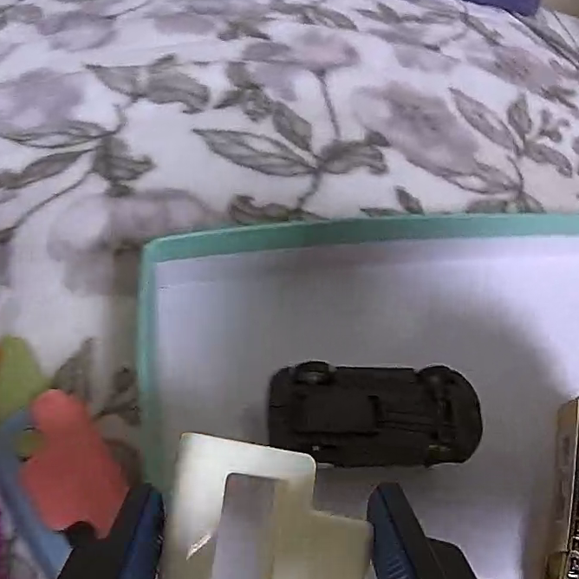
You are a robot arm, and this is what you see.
**Would a 2 centimetres slot accommodate the black car widthwise? Return a boolean.**
false

**Of the floral cloth seen at (57, 126) and the black car, which has the smaller depth?**
the black car

